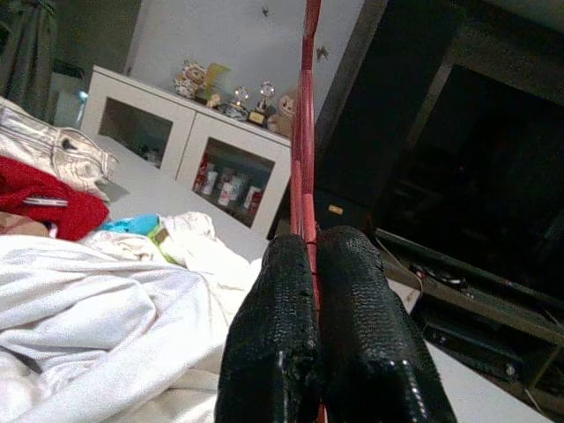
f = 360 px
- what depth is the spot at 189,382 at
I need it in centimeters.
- ~25.0 cm.
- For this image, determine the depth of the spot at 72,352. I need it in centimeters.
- ~23.6 cm.
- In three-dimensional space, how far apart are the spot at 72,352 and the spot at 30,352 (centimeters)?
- ~2.7 cm.
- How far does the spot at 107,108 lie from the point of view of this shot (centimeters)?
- ~120.3 cm.
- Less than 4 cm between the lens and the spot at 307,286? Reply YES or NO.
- NO.
